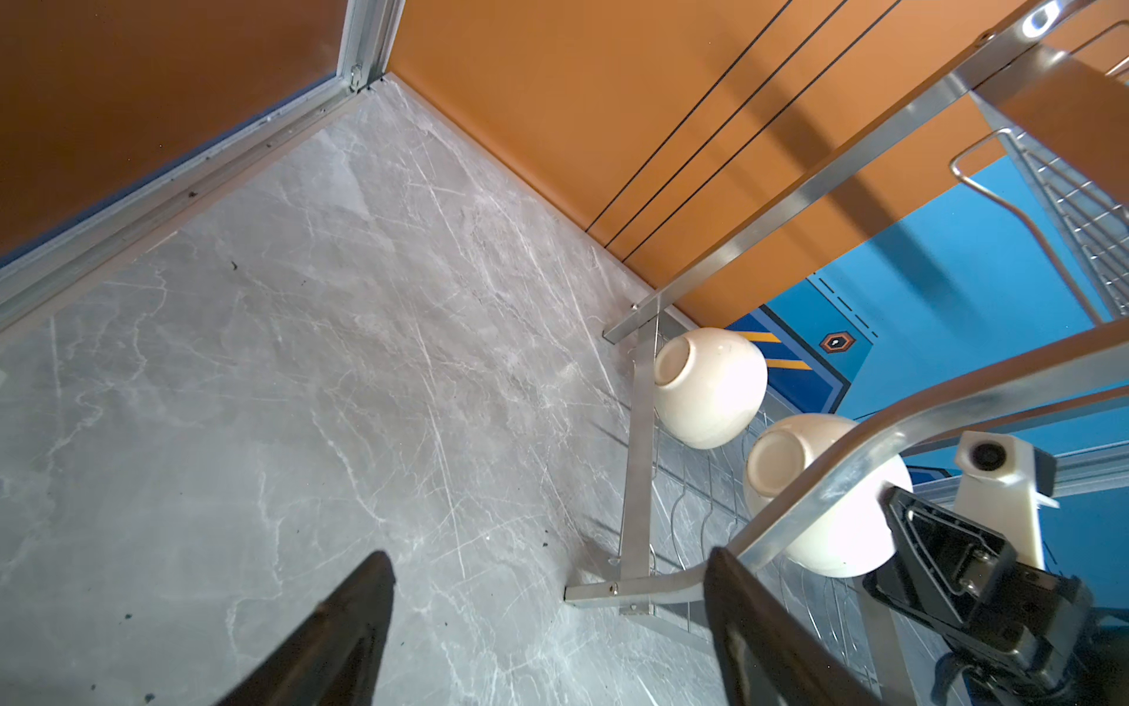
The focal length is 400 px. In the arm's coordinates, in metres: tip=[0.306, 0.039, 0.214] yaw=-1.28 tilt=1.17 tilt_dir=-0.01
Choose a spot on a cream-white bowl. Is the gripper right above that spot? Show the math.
Cream-white bowl: pixel (711, 371)
Going straight down, the gripper lands at: (360, 612)
Error right in the image ≈ 0.225 m
Error up in the image ≈ 0.170 m
Image right, in the arm's axes = (cos(yaw), sin(yaw)) = (cos(-1.28), sin(-1.28)) = (0.287, -0.958)
Image up, in the arm's axes = (-sin(yaw), cos(yaw)) = (0.958, 0.287)
Move = error right × image right + error up × image up = 0.225 × (0.287, -0.958) + 0.170 × (0.958, 0.287) = (0.227, -0.167) m
Goal = tip + move = (0.306, 0.039) + (0.227, -0.167) = (0.533, -0.128) m
Length of the move = √(0.227² + (-0.167)²) = 0.282 m
Lined up (within 0.02 m)? 0.282 ≥ 0.02, so no
